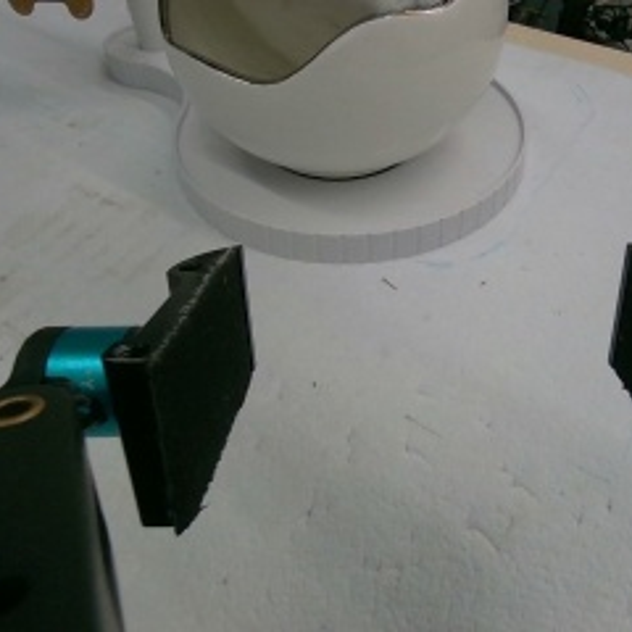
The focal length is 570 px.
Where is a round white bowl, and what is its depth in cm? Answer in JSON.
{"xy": [338, 114], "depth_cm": 19.4}
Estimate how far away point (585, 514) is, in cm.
16.5
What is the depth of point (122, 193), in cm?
26.0
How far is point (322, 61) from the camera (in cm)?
17.7
